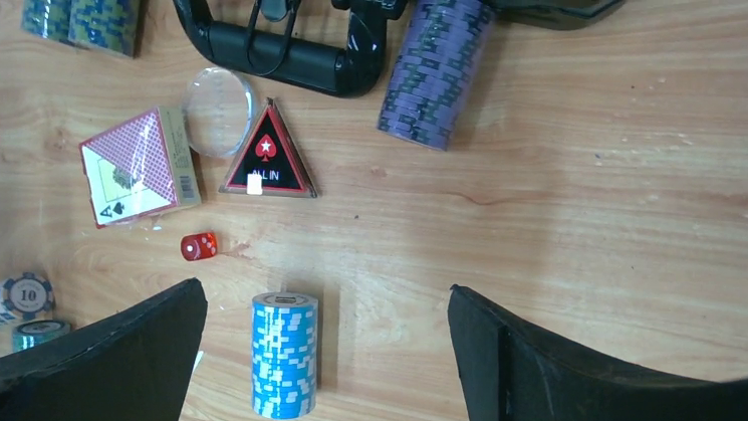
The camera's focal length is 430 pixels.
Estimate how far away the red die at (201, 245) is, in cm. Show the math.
Physical size ≈ 2.3 cm
Opposite edges: (180, 249), (216, 243)
Size in pixels = √((216 − 180)² + (249 − 243)²) = 36 px
Distance = focal length × physical size ÷ size in pixels = 430 × 2.3 ÷ 36 = 27.5 cm
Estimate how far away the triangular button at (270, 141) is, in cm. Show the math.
Physical size ≈ 5.9 cm
Opposite edges: (267, 194), (273, 100)
Size in pixels = √((273 − 267)² + (194 − 100)²) = 94 px
Distance = focal length × physical size ÷ size in pixels = 430 × 5.9 ÷ 94 = 27.0 cm
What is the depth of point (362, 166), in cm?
25.6
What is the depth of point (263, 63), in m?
0.249
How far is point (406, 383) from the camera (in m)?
0.259
